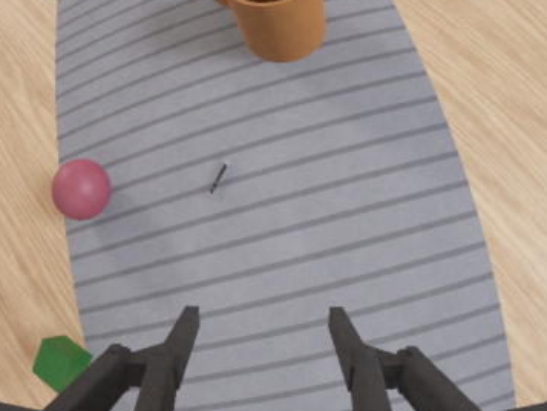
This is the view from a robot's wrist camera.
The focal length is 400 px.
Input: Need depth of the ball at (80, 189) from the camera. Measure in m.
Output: 0.309m
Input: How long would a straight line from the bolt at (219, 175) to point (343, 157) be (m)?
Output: 0.107m
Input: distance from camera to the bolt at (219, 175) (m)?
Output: 0.340m
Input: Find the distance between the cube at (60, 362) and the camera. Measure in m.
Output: 0.298m
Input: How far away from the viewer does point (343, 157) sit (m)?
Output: 0.331m
